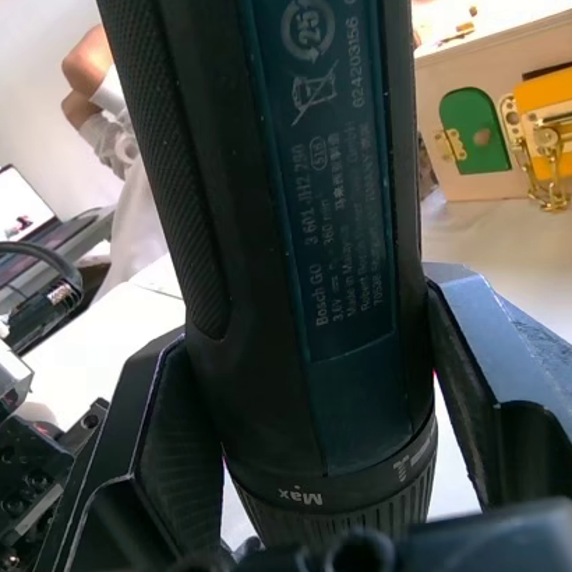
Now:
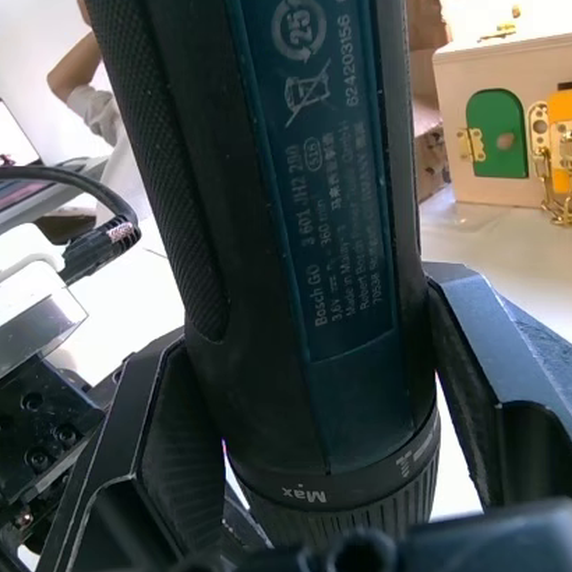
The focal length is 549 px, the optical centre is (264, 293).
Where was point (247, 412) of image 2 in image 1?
on the gripper
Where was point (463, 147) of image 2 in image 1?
[443, 148]
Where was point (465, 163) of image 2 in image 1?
[448, 164]
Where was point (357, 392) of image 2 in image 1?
on the gripper
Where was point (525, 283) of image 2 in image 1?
[516, 275]
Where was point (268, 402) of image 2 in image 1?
on the gripper
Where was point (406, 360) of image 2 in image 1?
on the gripper
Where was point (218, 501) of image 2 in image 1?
on the gripper
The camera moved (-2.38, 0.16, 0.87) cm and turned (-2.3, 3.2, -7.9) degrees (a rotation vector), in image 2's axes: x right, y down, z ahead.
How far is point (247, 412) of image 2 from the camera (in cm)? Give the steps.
In image 1: it moves with the camera, so can't triangulate
Depth: about 7.6 cm
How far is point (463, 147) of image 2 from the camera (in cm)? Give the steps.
In image 1: (443, 148)
Lens distortion: small
Corrected for the turn = (443, 148) rotated by (2.3, -3.2, 7.9) degrees = (431, 151)
Shift in x = 431 - 463 = -32 px
Pixels from centre = 431 - 264 = 167 px
Depth = (focal length * move right - pixels from centre * move ahead) / shift = (549 * (-2.38) - 167 * 0.87) / (-32) = (-1306.62 - 145.29) / (-32) = -1451.91 / (-32) = 45.4 cm
